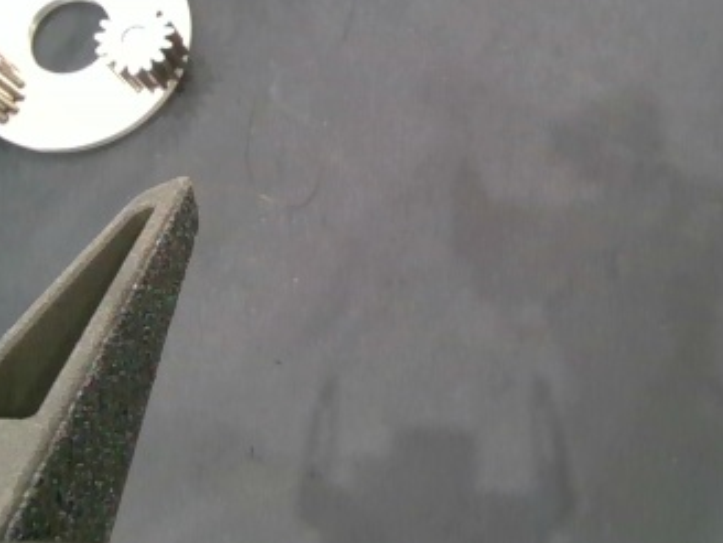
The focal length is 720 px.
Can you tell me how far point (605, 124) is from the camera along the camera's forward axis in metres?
0.383

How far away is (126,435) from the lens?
9.7 cm

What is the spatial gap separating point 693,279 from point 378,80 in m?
0.202

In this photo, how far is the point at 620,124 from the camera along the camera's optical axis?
0.382 metres

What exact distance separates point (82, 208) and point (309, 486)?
19.5 cm

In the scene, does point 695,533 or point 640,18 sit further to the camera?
point 640,18

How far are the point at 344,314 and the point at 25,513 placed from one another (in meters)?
0.307

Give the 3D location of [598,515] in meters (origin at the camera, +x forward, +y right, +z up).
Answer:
(0.348, 0.116, -0.119)

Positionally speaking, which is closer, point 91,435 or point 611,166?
point 91,435

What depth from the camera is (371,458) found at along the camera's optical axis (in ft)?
1.195

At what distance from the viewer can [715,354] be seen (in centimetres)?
35.6

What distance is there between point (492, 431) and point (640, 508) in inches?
3.14

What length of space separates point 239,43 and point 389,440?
238 mm

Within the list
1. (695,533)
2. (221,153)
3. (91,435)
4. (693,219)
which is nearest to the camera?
(91,435)

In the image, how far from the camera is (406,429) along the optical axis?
0.365 metres

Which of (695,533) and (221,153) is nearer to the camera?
(695,533)

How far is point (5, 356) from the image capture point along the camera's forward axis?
0.289 feet

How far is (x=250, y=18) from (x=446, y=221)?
0.168 metres

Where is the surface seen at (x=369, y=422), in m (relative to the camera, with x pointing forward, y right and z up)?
(0.367, 0.005, -0.076)

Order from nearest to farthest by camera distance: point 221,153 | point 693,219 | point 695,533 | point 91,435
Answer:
point 91,435, point 695,533, point 693,219, point 221,153

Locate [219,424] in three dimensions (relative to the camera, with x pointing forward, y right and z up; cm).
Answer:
(37.5, -7.1, -7.8)

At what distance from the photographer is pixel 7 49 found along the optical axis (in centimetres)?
41.8

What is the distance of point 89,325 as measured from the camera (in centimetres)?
9.4
